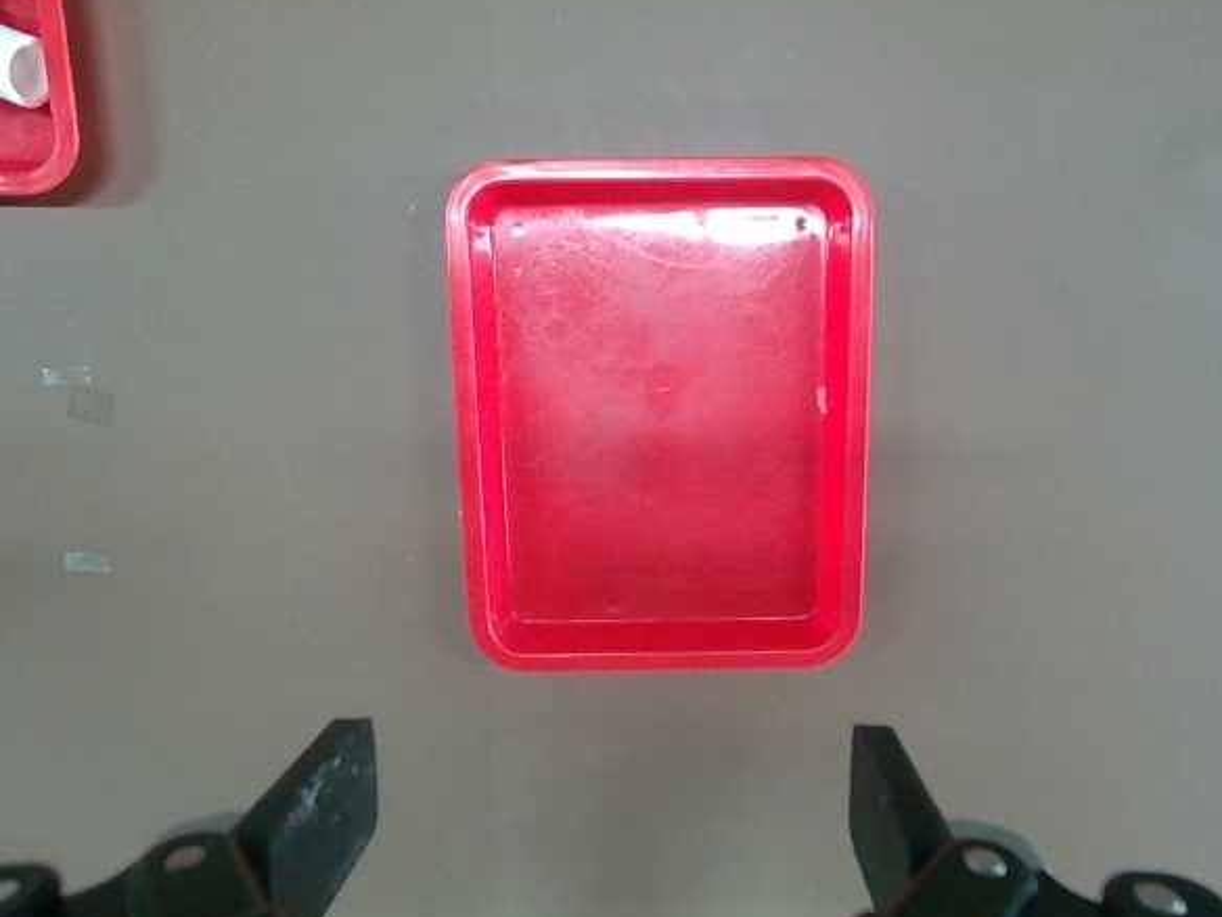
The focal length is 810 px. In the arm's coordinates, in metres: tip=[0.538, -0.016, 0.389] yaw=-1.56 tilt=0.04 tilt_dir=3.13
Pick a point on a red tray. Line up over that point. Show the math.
Red tray: pixel (658, 413)
Going straight down, the gripper lands at: (653, 446)
Gap right in the image ≈ 0.003 m
Gap up in the image ≈ 0.023 m
Image right, in the arm's axes = (cos(yaw), sin(yaw)) = (cos(-1.56), sin(-1.56)) = (0.011, -1.000)
Image up, in the arm's axes = (-sin(yaw), cos(yaw)) = (1.000, 0.011)
Move = gap right × image right + gap up × image up = 0.003 × (0.011, -1.000) + 0.023 × (1.000, 0.011) = (0.023, -0.003) m
New position = tip + move = (0.538, -0.016) + (0.023, -0.003) = (0.561, -0.019) m
Length of the move = √(0.023² + (-0.003)²) = 0.023 m
Lined up before moving (within 0.02 m)? 0.023 ≥ 0.02, so no
